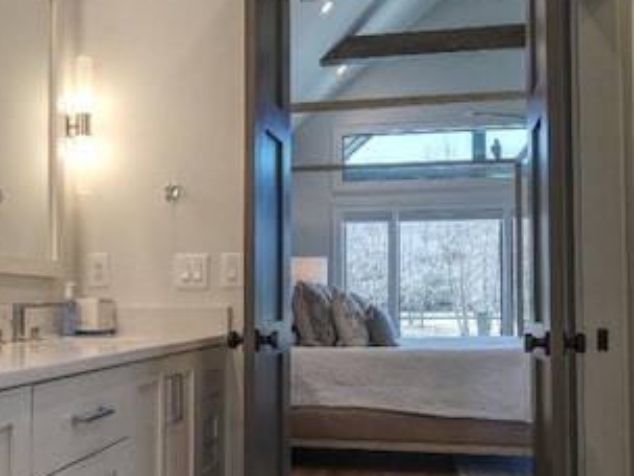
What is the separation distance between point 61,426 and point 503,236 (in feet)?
22.3

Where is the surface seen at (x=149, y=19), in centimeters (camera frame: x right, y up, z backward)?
(-63, 80, -244)

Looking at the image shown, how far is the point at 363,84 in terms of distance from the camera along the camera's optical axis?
7779 mm

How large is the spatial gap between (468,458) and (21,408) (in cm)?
351

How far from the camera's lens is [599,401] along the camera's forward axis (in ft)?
6.33

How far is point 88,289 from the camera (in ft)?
7.74

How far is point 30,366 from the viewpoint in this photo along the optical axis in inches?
41.0

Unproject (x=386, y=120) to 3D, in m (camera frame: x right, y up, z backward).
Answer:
(0.76, 1.30, -7.51)

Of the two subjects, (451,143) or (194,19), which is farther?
(451,143)

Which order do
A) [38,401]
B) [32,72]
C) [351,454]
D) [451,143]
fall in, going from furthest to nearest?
[451,143] → [351,454] → [32,72] → [38,401]

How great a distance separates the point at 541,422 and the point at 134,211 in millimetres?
1565

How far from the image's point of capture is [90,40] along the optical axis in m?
2.47

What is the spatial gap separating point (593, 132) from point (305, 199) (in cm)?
556

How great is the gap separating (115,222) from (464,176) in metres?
5.41

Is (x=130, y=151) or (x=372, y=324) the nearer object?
(x=130, y=151)

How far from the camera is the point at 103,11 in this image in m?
2.47

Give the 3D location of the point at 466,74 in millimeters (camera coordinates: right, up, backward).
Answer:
(1652, 1812, -7624)

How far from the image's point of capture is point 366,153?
7625 millimetres

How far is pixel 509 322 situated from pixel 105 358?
6437mm

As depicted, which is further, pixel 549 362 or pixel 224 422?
pixel 224 422

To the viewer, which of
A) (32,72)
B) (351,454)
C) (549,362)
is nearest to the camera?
(549,362)

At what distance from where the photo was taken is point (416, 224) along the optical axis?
751cm

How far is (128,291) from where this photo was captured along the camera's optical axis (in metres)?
2.34
